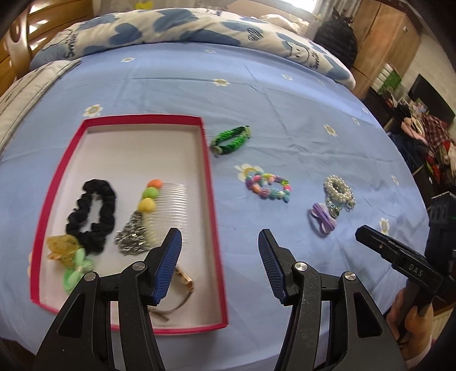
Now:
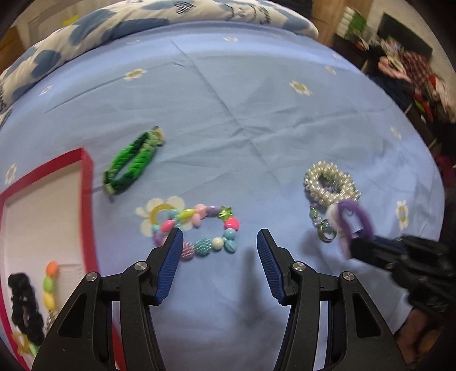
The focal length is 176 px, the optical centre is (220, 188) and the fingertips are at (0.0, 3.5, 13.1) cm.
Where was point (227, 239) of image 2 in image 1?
[285, 194]
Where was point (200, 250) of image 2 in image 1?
[272, 195]
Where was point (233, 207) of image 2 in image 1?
[288, 180]
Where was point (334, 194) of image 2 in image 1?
[340, 193]
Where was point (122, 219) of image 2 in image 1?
[225, 168]
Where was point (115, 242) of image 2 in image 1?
[220, 179]
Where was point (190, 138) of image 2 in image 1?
[265, 140]
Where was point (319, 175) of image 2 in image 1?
[333, 181]
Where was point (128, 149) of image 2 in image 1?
[230, 132]
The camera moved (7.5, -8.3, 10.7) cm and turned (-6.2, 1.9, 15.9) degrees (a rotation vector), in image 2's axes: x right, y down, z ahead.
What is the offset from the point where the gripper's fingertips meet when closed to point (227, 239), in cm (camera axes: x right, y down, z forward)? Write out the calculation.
In image 1: (285, 194)
Lens distortion: small
With the camera's turn undone = (285, 194) rotated by (6.2, -1.9, -15.9) degrees = (276, 158)
Disparity in y = 158 - 239 = -81 px
Pixels from centre = 158 - 188 = -30 px
Depth = (focal length * move down - pixels from centre * move ahead) / disparity = (176 * (-8.3) - (-30) * 10.7) / (-81) = (-1460.8 - (-321)) / (-81) = -1139.8 / (-81) = 14.1 cm
Right of the camera = (x - centre x) * depth / focal length = (227 - 220) * 14.1 / 176 = 0.6 cm
Down from the camera = (y - centre y) * depth / focal length = (239 - 188) * 14.1 / 176 = 4.1 cm
Offset = (right, down, depth) - fingertips = (0.6, 4.1, 14.1) - (0.0, 3.5, 13.1) = (0.6, 0.6, 1.0) cm
Between the fingers? maybe
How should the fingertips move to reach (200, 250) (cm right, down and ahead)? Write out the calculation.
In image 1: (272, 195)
Lens distortion: small
With the camera's turn undone = (272, 195) rotated by (6.2, -1.9, -15.9) degrees = (263, 163)
Disparity in y = 163 - 250 = -87 px
Pixels from centre = 163 - 188 = -25 px
Depth = (focal length * move down - pixels from centre * move ahead) / disparity = (176 * (-8.3) - (-25) * 10.7) / (-87) = (-1460.8 - (-267.5)) / (-87) = -1193.3 / (-87) = 13.7 cm
Right of the camera: about -1.6 cm
Down from the camera: about 5.1 cm
Offset = (right, down, depth) - fingertips = (-1.6, 5.1, 13.7) - (0.0, 3.5, 13.1) = (-1.6, 1.6, 0.6) cm
Between the fingers? maybe
